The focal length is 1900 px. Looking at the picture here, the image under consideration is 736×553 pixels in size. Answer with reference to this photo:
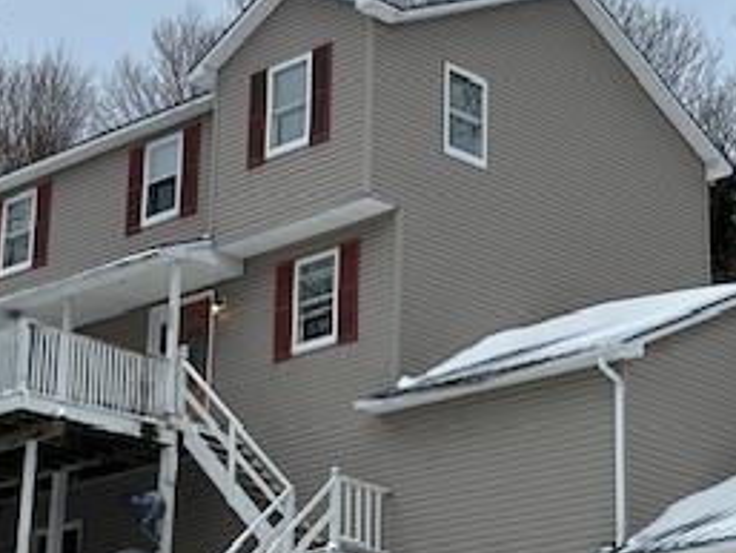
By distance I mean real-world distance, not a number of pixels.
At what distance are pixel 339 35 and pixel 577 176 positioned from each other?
3.82 meters

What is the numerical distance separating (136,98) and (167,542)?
22.7 meters

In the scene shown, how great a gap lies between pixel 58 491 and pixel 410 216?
220 inches

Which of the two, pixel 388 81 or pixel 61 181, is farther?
pixel 61 181

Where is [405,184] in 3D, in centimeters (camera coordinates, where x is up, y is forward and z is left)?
(110, 2280, -45)

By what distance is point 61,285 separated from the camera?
957 inches

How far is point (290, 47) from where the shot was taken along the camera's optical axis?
24301mm

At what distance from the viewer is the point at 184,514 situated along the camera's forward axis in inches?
946

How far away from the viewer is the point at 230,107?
24.8 metres

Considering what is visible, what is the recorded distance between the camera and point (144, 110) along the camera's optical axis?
42.4 meters

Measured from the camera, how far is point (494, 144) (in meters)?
24.1

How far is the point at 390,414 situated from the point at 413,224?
245 centimetres

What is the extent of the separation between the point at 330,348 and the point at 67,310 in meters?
3.46

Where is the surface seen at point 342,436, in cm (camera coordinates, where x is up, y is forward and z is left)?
(-189, 2242, 30)

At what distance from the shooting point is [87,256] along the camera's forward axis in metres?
26.7

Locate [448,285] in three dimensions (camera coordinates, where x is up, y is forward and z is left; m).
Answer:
(-0.10, 22.99, -0.97)

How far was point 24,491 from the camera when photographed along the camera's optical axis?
70.9 feet

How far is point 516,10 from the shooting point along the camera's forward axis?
2482 centimetres

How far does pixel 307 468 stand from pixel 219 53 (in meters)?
5.81

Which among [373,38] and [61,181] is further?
[61,181]
